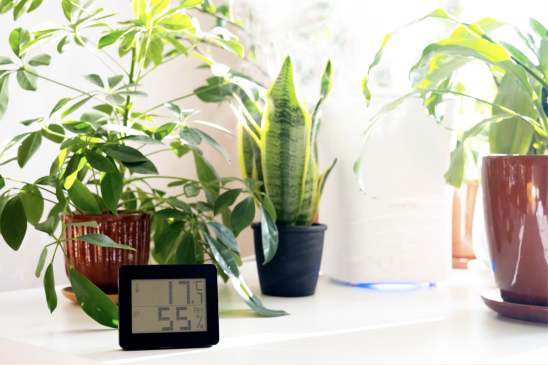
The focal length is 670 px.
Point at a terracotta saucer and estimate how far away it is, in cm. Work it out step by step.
Pixel: (73, 296)
Edges: (61, 292), (117, 299)
Apparent size = sqrt((117 - 61)^2 + (299 - 292)^2) = 56 px
Real size: about 7.5 cm
Depth = focal length * real size / apparent size = 670 * 7.5 / 56 = 89.7 cm
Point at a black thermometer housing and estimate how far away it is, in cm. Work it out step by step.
Pixel: (167, 306)
Edges: (118, 310), (218, 304)
Apparent size = sqrt((218 - 118)^2 + (310 - 304)^2) = 100 px
Real size: about 10.8 cm
Depth = focal length * real size / apparent size = 670 * 10.8 / 100 = 72.4 cm
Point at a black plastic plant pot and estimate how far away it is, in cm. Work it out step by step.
Pixel: (291, 260)
Edges: (273, 295), (314, 223)
Apparent size = sqrt((314 - 273)^2 + (295 - 223)^2) = 83 px
Real size: about 11.6 cm
Depth = focal length * real size / apparent size = 670 * 11.6 / 83 = 93.6 cm
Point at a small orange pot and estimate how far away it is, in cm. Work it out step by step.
Pixel: (463, 224)
Edges: (460, 268), (465, 183)
Apparent size = sqrt((465 - 460)^2 + (268 - 183)^2) = 85 px
Real size: about 14.8 cm
Depth = focal length * real size / apparent size = 670 * 14.8 / 85 = 116.7 cm
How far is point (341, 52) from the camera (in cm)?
123.0
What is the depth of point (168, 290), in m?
0.736
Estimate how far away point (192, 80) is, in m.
1.447
